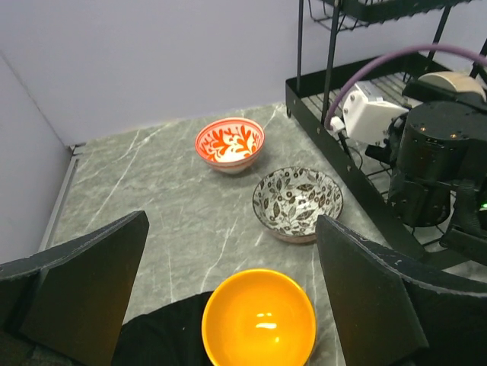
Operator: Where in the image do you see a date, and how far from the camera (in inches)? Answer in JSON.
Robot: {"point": null, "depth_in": null}
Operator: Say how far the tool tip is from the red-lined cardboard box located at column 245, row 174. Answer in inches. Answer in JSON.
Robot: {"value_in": null}
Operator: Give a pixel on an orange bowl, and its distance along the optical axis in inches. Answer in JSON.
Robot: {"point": [259, 321], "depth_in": 12.8}
